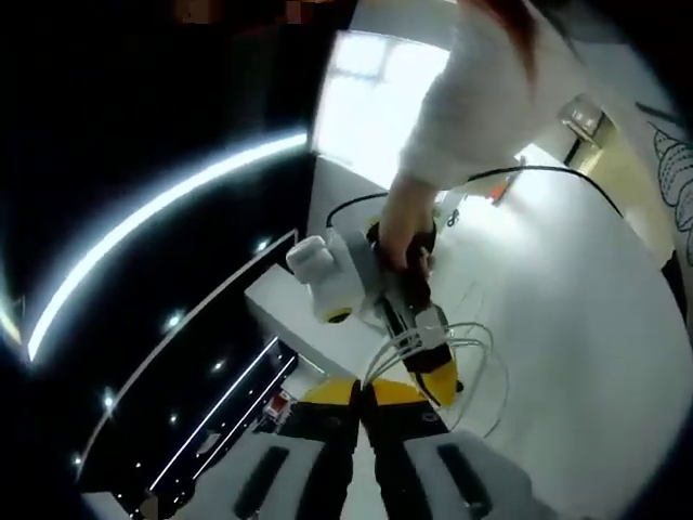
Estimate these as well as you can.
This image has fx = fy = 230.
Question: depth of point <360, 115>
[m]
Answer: 2.055 m

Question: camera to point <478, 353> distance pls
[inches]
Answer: 8.2 in

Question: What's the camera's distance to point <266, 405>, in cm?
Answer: 456.1 cm

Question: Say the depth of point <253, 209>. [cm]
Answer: 240.4 cm

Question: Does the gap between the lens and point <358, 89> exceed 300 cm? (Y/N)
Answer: N

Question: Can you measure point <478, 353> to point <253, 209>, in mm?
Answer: 2707 mm

